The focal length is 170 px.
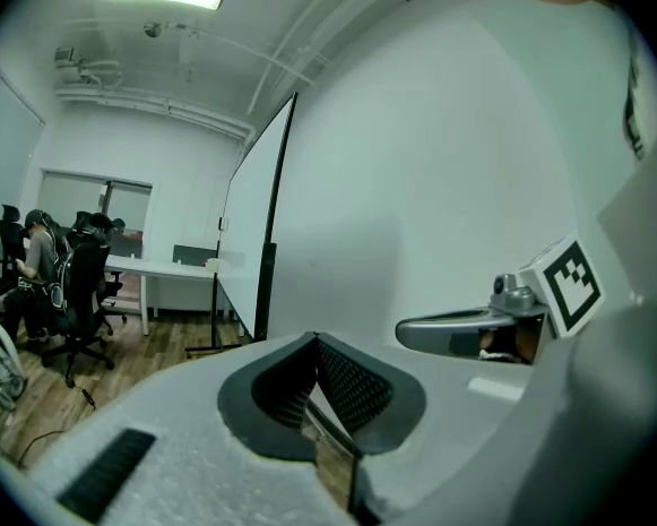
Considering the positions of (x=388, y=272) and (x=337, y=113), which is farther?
(x=337, y=113)

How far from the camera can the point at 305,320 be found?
119.3cm

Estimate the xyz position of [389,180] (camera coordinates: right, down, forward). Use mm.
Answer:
(306, -403, 767)

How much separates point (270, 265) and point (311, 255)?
0.775 m

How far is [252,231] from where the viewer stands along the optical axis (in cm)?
54.9

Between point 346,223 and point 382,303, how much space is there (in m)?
0.488

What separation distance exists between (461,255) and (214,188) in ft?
9.324

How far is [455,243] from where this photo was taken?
54.8cm

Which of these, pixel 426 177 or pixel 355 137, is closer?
pixel 426 177

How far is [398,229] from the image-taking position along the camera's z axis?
726mm

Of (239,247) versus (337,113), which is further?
(337,113)

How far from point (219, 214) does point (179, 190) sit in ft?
2.251

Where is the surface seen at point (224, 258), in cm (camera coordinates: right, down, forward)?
(-68.8, -2.3, 101.6)

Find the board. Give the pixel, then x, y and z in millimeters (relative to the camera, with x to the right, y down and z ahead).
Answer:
(253, 230), at (-252, -110, 538)

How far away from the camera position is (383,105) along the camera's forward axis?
2.581ft

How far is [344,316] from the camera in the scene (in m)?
0.926

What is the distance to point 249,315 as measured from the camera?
0.520 meters

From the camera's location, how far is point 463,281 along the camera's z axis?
52.1cm
